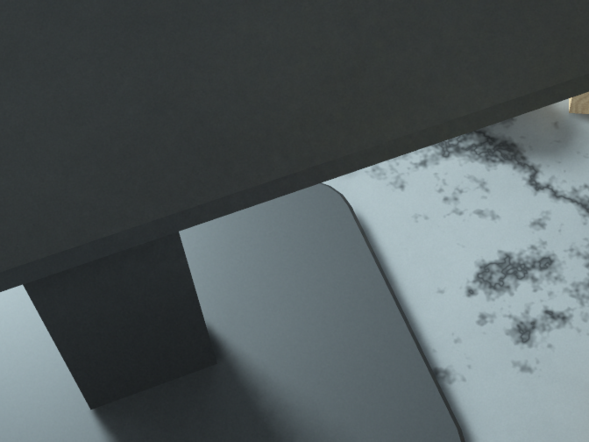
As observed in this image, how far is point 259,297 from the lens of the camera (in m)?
0.479

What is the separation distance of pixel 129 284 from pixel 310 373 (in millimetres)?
99

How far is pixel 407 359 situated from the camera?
45.7 centimetres

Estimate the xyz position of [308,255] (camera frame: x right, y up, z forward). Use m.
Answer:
(0.006, -0.015, 0.490)

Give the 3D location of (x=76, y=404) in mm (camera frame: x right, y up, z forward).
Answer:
(-90, -76, 457)

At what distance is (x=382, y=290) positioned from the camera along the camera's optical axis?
476 mm

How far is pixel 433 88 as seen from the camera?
1.149ft

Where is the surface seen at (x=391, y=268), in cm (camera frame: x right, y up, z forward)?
(4.4, -2.2, 49.4)

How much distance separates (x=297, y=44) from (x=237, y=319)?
0.617 feet

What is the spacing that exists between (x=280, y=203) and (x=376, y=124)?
15.7 cm

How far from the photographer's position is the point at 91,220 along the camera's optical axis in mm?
342

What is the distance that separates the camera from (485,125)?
378mm

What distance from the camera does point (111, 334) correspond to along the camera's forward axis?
0.416 metres

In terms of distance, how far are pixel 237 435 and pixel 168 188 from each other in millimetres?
140

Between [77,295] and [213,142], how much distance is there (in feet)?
0.298

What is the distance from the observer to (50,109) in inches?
11.76

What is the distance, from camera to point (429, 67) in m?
0.341
